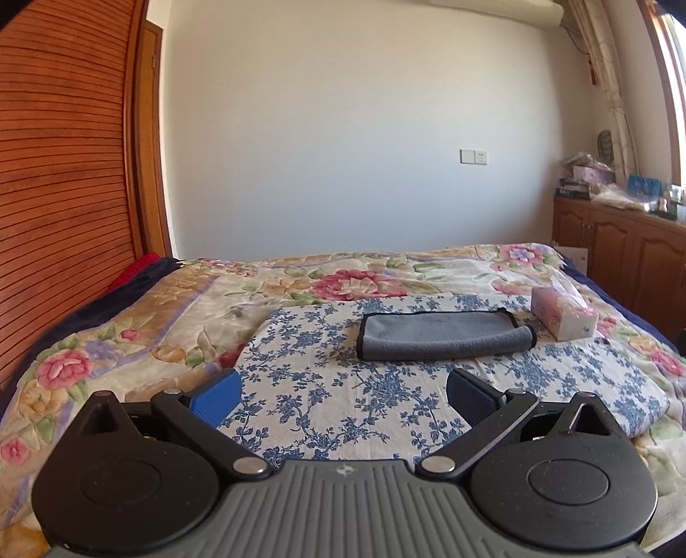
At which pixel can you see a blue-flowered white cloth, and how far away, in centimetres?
(343, 399), 39.3 cm

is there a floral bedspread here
Yes.

